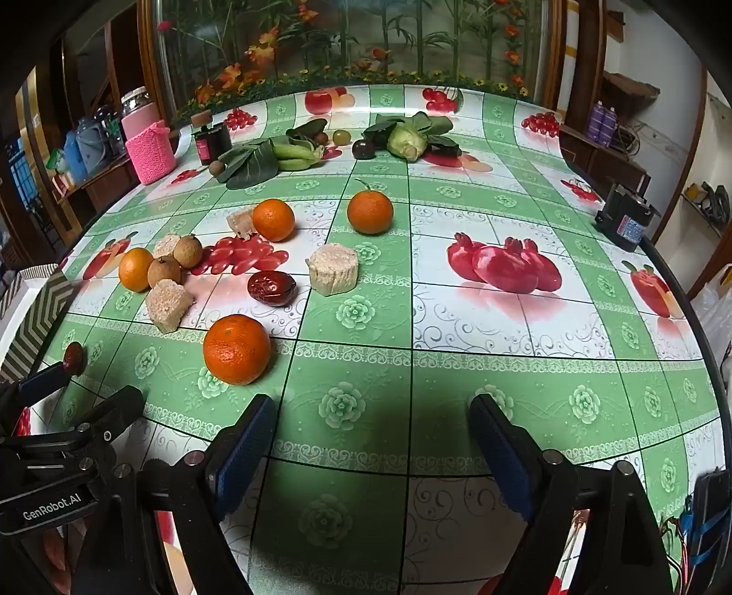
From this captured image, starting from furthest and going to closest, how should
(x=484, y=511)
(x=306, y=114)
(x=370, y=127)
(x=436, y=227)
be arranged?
(x=306, y=114) > (x=370, y=127) > (x=436, y=227) > (x=484, y=511)

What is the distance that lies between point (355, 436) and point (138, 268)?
7.48 inches

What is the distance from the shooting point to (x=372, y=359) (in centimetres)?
13.4

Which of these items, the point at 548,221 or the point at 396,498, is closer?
the point at 396,498

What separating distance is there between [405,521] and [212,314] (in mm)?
150

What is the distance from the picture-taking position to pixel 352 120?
0.385 m

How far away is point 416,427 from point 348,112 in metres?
0.497

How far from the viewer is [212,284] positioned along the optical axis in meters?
0.168

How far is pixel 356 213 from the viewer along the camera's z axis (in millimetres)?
176

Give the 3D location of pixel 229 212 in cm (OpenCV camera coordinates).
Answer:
(-12.9, -10.6, 22.6)

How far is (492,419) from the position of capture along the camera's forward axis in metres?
0.092

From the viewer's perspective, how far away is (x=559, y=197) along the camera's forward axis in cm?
25.5

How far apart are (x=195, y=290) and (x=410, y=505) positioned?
7.05 inches

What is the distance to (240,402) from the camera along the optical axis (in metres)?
0.120

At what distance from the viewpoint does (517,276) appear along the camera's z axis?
16.8 centimetres

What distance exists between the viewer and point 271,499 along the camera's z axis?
0.306ft

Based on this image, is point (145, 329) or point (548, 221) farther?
point (548, 221)

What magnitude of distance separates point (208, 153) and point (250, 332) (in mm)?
387

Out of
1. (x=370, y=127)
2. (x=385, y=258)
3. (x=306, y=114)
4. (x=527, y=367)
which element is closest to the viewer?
(x=527, y=367)

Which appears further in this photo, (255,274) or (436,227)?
(436,227)

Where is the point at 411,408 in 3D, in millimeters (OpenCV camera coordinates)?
(19, 36, 119)

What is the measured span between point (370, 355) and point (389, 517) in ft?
0.245

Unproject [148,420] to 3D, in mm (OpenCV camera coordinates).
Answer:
(-116, 50, 110)
